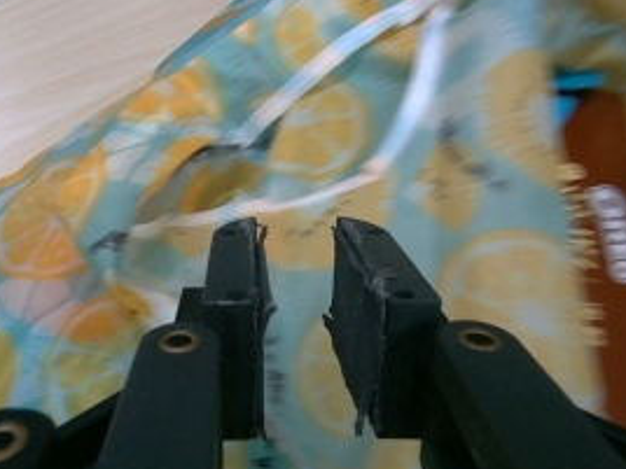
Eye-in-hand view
Taking 0.3 m as the threshold, is the bag near column 52, row 250 beyond it from the camera? True or false?
Answer:
False.
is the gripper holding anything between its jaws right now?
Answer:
No, the gap between the jaws is empty.
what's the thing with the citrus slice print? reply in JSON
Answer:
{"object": "bag"}
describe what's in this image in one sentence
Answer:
A black two-jaw gripper with worn, frayed pads points at a teal bag printed with citrus slices and fitted with white handles, lying on a pale surface with a reddish-brown item with light lettering at the right.
How far away does point column 606, row 180 sit from the point where this was shot?
Answer:
Approx. 0.208 m.
